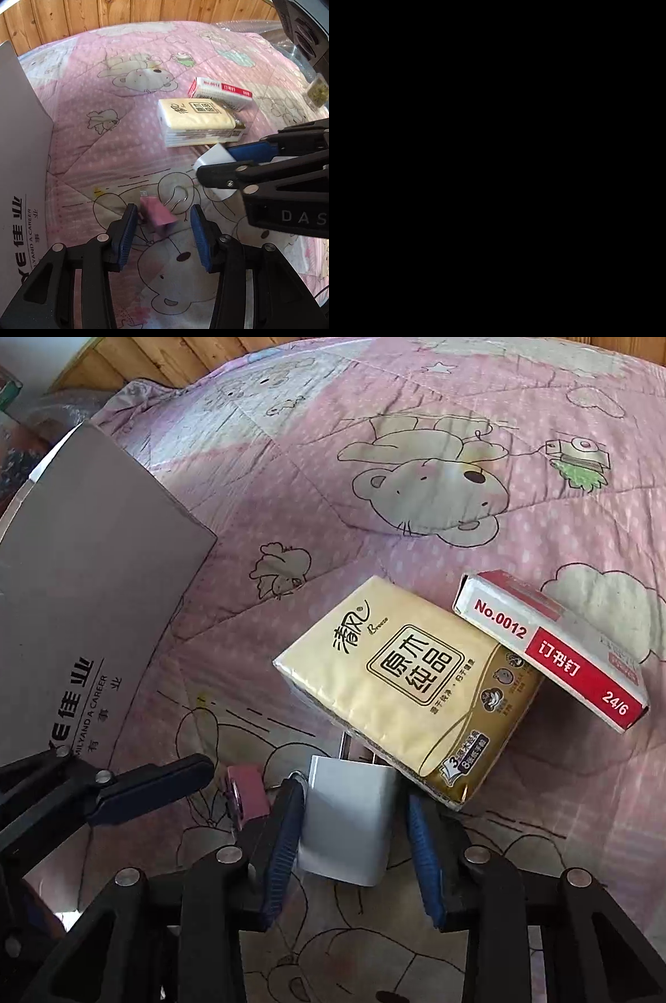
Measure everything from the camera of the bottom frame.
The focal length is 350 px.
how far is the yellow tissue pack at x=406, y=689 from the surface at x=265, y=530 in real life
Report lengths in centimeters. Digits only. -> 13.9
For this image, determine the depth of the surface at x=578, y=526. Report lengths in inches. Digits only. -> 4.5
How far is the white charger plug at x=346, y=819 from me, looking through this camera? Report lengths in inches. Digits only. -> 4.0
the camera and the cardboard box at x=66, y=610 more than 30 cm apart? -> nope
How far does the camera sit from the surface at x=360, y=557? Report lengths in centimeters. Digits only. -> 15.5
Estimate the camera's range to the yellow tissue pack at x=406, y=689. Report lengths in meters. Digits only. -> 0.095
